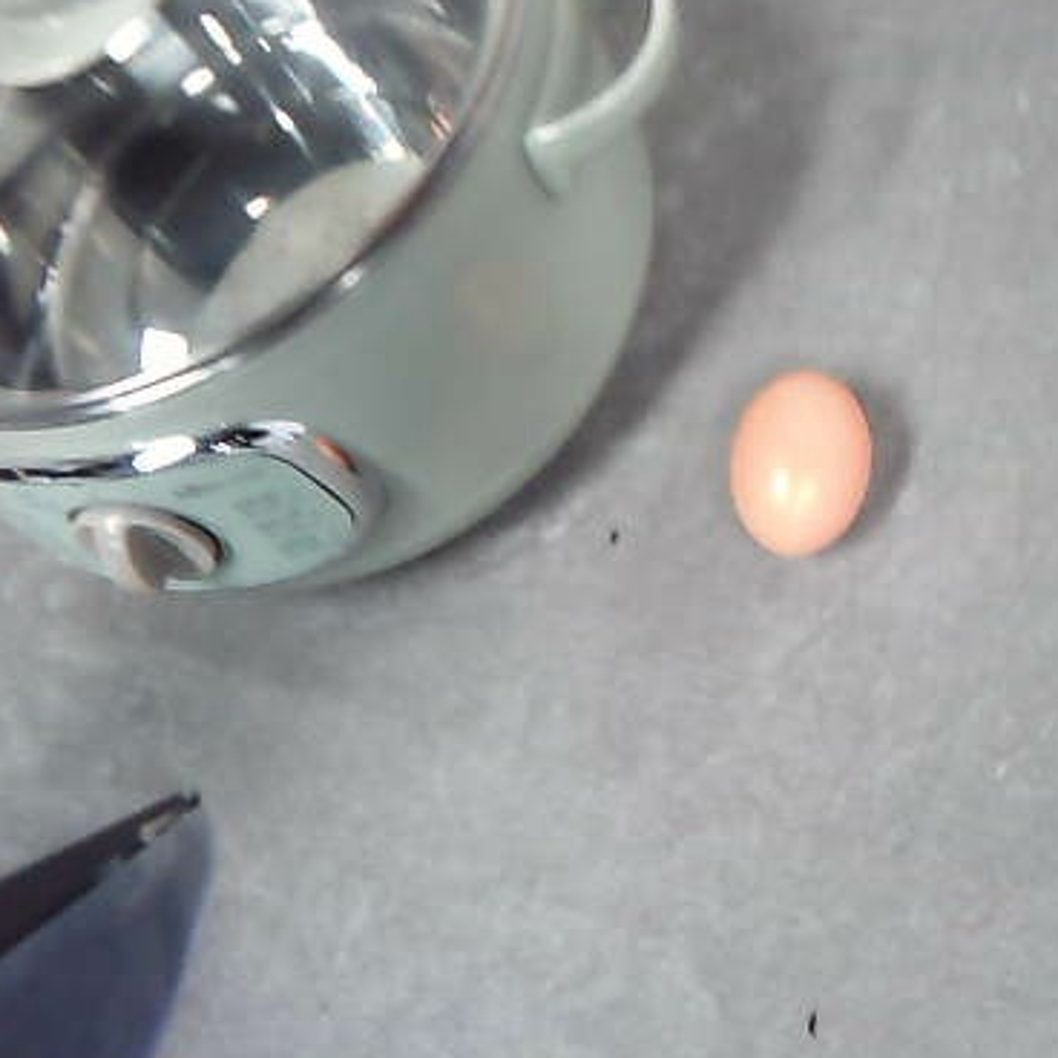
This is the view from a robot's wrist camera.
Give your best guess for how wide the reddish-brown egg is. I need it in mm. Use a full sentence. The reddish-brown egg is roughly 42 mm across.
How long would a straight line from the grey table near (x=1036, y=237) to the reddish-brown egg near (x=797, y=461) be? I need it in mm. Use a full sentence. The reddish-brown egg lies at a distance from the grey table of about 118 mm.
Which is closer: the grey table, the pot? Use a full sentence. Of the grey table and the pot, nearest the camera position is the pot.
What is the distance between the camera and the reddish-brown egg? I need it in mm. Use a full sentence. As far as I can tell, the reddish-brown egg is 376 mm from the camera.
